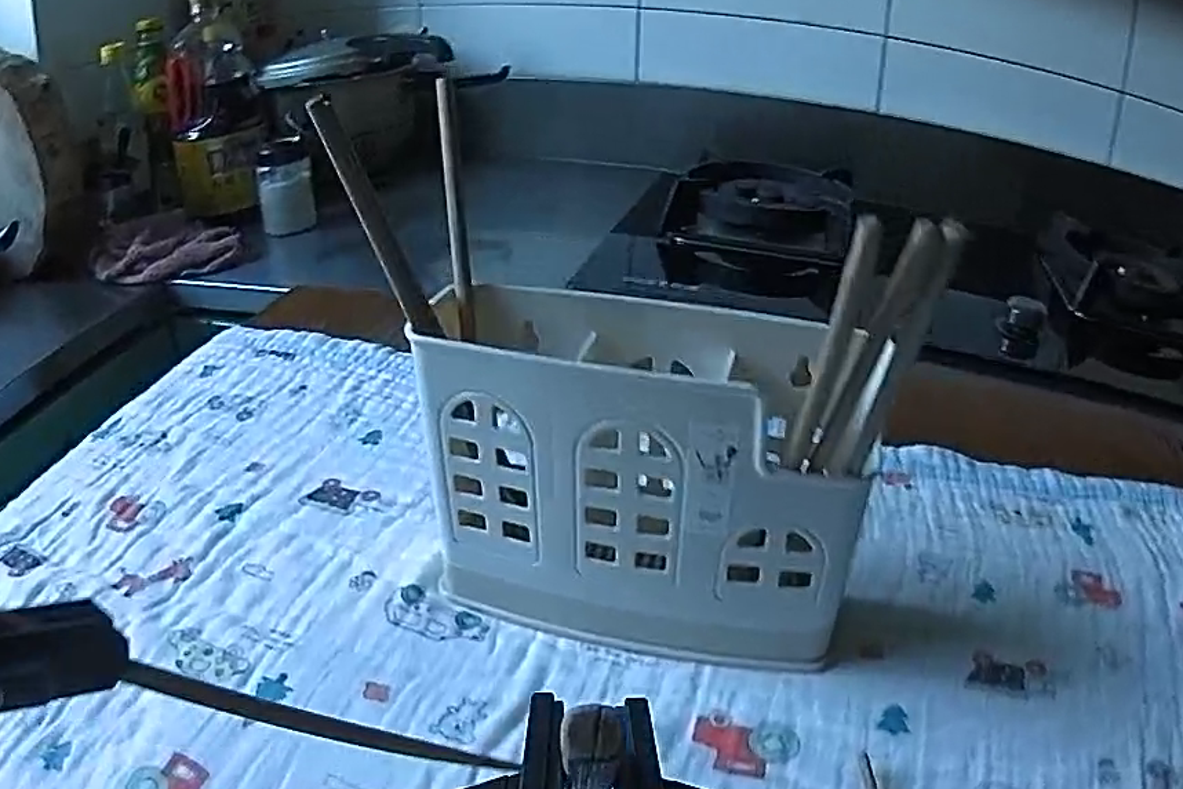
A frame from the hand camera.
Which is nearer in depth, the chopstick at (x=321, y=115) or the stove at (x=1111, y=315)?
chopstick
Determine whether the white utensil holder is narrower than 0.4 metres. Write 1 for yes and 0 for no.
1
